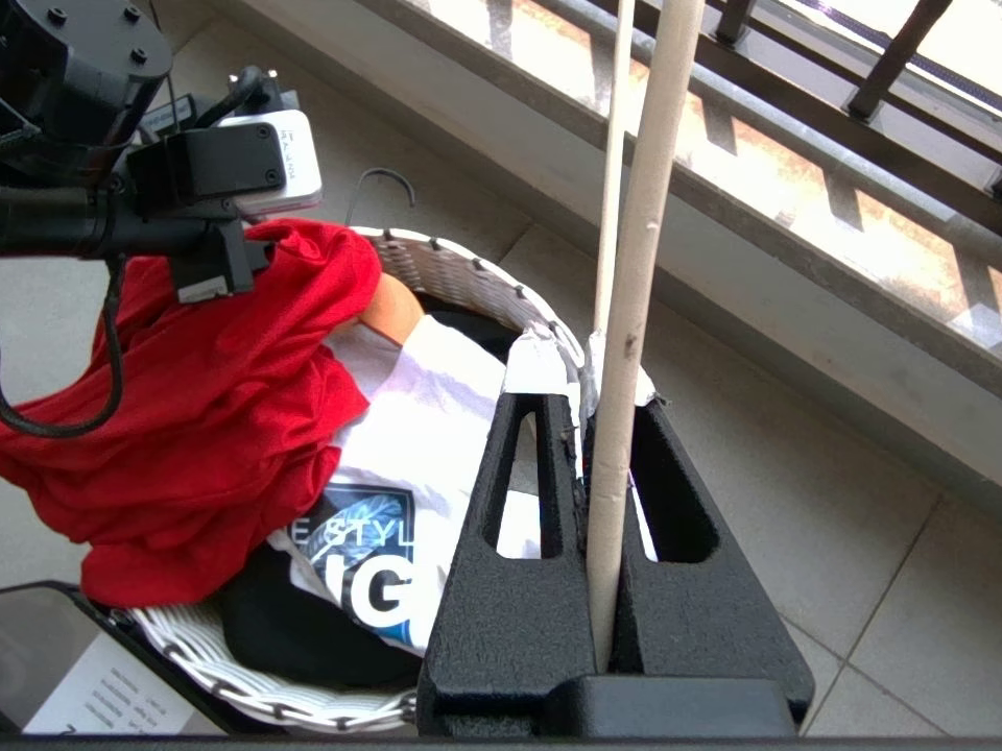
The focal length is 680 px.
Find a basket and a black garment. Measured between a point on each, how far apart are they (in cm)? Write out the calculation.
Basket: at (439, 269), depth ~ 54.2 cm
Black garment: at (295, 639), depth ~ 45.9 cm
Difference in the image plane ~ 27.9 cm
Depth difference = 54.2 - 45.9 = 8.3 cm
Distance = sqrt(difference in the image plane**2 + depth difference**2) = sqrt(27.9**2 + 8.3**2) = 29.1 cm
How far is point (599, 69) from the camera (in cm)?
63.6
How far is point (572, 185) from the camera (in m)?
0.76
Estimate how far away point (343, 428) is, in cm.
46.9
